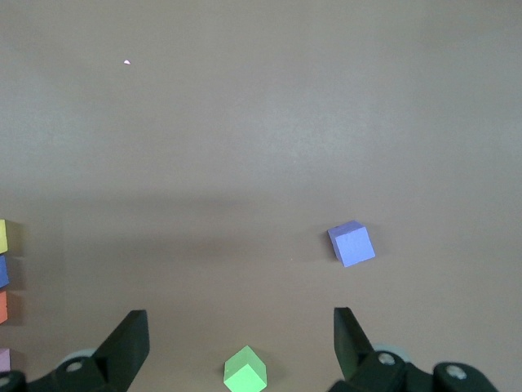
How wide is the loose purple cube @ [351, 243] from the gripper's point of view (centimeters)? 6.6 centimetres
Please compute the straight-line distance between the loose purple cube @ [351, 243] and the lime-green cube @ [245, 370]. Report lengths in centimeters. 30.9 centimetres
